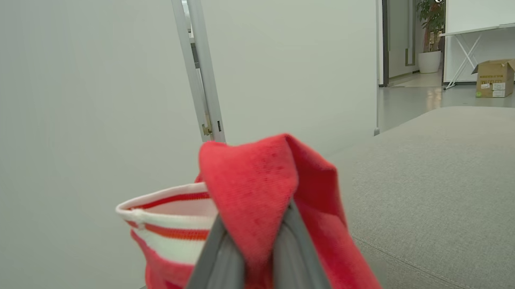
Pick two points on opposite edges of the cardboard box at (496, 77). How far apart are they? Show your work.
True span ≈ 36.5 cm
Endpoints: (477, 77), (514, 78)
Span in pixels = √((514 − 477)² + (78 − 77)²) = 37 px
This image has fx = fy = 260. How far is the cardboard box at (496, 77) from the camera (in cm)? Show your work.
Distance = focal length × true span / span in pixels = 260 × 36.5 / 37 = 256.5 cm
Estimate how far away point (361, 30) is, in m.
1.168
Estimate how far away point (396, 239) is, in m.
0.445
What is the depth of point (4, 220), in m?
0.582
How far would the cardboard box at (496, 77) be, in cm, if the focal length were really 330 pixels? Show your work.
Distance = focal length × true span / span in pixels = 330 × 36.5 / 37 = 325.5 cm
